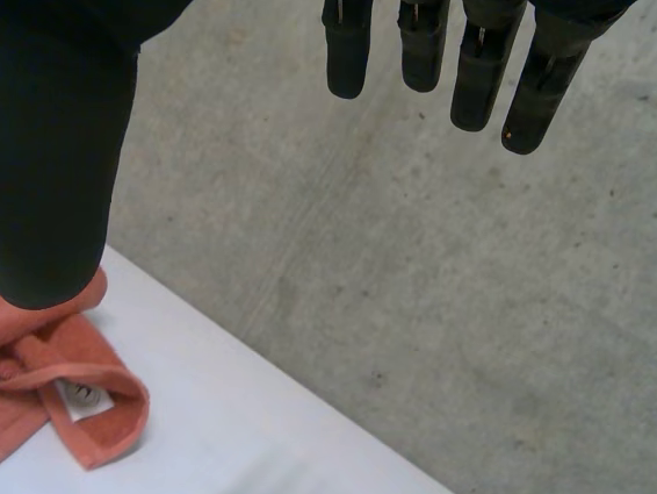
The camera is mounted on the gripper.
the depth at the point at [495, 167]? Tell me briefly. From the viewpoint of this photo, the point at [495, 167] is 61.0 cm away.
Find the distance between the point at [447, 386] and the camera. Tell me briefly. Relative to the camera, the point at [447, 386] sits at a depth of 62.2 cm.
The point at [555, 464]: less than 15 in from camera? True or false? False
